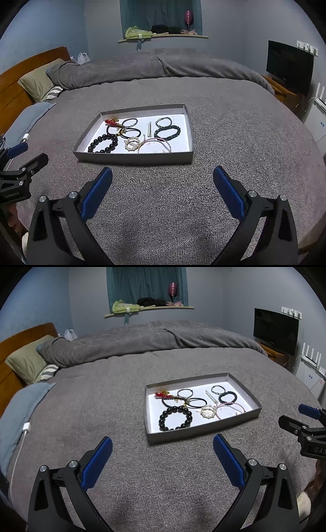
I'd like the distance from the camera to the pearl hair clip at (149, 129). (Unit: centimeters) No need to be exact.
Looking through the camera, the pearl hair clip at (149, 129) is about 35 cm away.
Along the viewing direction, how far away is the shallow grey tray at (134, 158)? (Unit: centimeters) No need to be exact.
Relative to the camera, the shallow grey tray at (134, 158) sits at a depth of 24 cm.
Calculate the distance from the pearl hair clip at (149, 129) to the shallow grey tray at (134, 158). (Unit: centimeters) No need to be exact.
A straight line from the pearl hair clip at (149, 129) to the shallow grey tray at (134, 158) would be 12 cm long.
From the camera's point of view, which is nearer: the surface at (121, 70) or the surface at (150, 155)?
Of the surface at (121, 70) and the surface at (150, 155), the shallower in depth is the surface at (150, 155).
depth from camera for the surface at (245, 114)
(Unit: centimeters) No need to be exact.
Measured from the camera, the surface at (245, 114) is 36 cm away.
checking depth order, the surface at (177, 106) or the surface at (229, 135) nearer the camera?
Between the surface at (177, 106) and the surface at (229, 135), the one closer to the camera is the surface at (229, 135).
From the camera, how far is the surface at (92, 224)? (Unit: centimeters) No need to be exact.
Along the camera's viewing axis, the surface at (92, 224) is 15 cm out.
